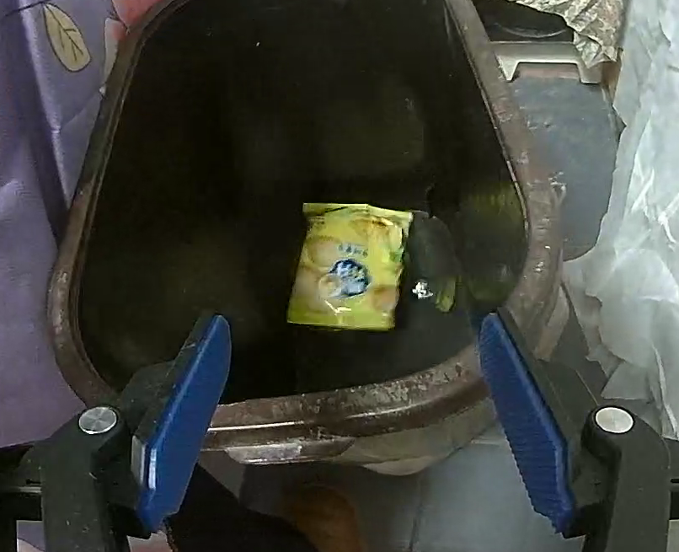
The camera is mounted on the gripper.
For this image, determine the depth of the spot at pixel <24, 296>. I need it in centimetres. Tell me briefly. Somewhere near 20.7 centimeters.
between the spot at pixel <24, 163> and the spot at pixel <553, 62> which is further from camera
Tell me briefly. The spot at pixel <553, 62> is more distant.
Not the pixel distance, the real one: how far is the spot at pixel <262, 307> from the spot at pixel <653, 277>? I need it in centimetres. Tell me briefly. Just about 34.6 centimeters.
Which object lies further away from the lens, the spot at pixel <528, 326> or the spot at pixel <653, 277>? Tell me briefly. It would be the spot at pixel <653, 277>.
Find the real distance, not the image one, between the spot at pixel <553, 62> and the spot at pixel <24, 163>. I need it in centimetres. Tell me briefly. I'd say 87.8 centimeters.
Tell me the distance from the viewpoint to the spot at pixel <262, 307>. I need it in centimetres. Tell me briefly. I'd estimate 43.1 centimeters.
